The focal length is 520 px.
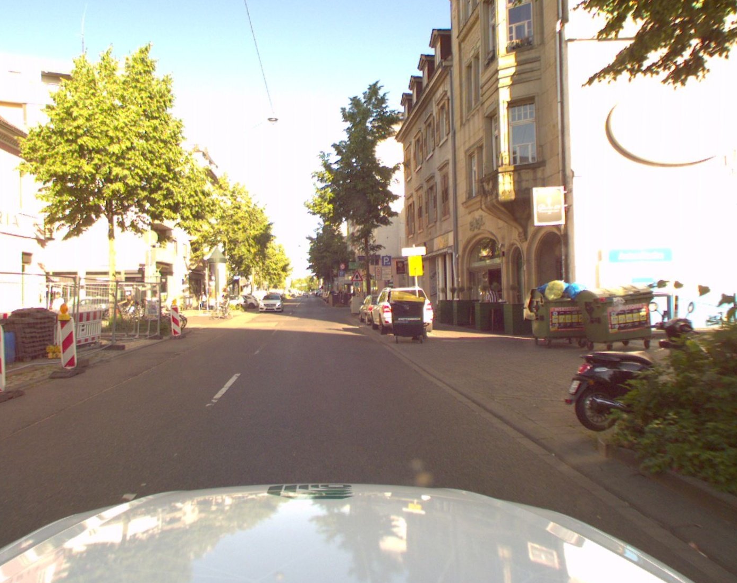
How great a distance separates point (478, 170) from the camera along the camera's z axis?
21813mm

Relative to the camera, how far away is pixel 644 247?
14580mm

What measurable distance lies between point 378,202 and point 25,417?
72.5ft

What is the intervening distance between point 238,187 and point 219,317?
1744 cm

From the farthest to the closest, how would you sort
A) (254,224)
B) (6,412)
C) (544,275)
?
(254,224)
(544,275)
(6,412)

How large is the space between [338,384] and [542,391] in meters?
3.11

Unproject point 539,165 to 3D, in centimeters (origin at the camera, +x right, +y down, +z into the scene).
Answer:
(500, -374, 1622)

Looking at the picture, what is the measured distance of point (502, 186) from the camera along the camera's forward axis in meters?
16.4

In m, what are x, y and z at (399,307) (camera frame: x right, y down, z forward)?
(0.84, 0.48, 15.62)

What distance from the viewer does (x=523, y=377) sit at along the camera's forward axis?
29.9 ft

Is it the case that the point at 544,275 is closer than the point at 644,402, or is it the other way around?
the point at 644,402

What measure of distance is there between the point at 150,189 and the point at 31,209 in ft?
22.8

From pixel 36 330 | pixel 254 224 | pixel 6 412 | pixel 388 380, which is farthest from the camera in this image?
pixel 254 224

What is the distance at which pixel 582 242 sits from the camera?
14.7 meters

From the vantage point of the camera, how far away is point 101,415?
6.37 m

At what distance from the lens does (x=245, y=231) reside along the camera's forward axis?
148 ft

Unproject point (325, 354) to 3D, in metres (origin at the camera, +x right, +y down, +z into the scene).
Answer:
(-1.15, 1.57, 13.05)

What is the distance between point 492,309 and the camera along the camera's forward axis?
1869 cm

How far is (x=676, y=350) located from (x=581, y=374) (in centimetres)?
85

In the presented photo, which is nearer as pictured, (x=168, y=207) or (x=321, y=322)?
(x=168, y=207)

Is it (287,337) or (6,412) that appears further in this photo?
(287,337)

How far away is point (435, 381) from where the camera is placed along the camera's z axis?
9244mm

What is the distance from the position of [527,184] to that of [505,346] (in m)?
5.42
